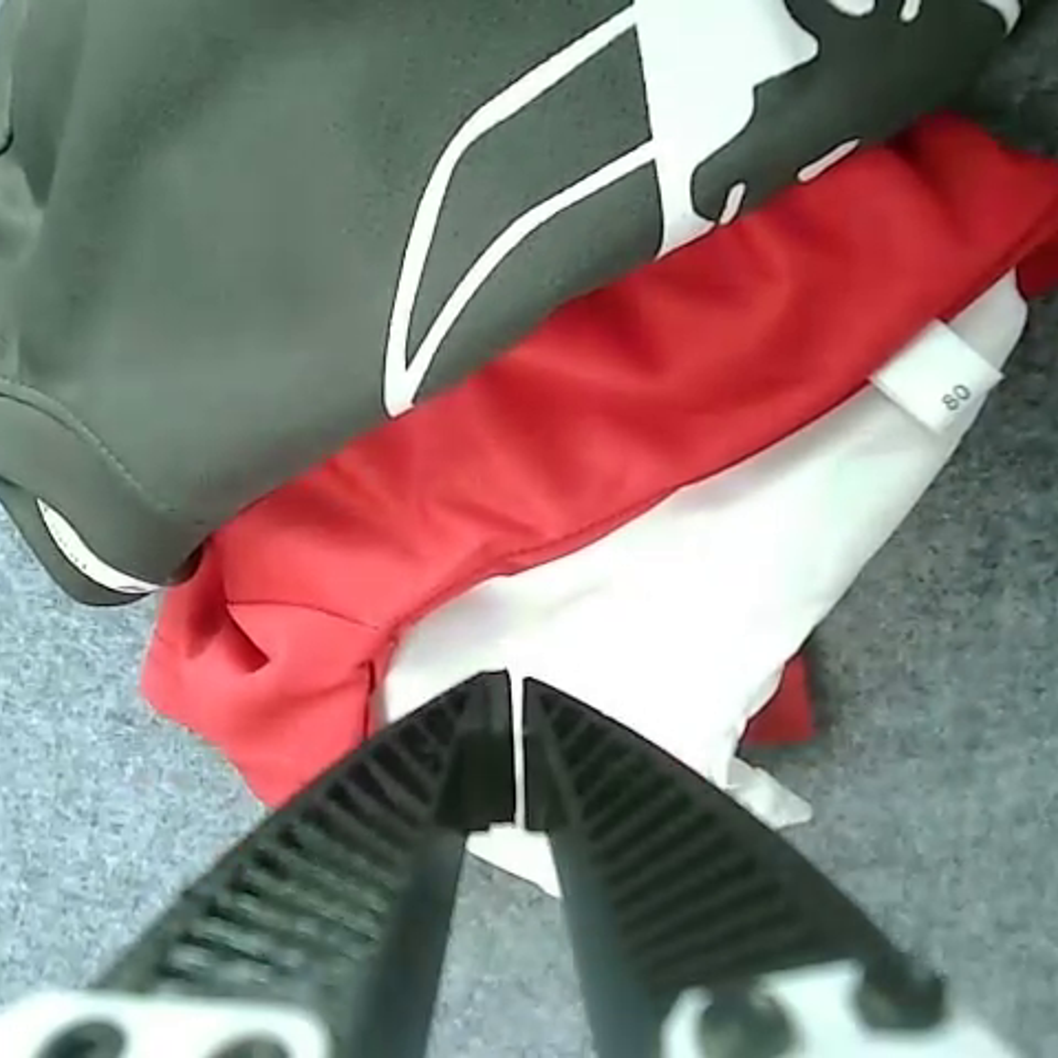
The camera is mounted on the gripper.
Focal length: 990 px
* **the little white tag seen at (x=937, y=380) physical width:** 0.6 inches.
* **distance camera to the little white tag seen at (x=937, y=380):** 6.6 inches.
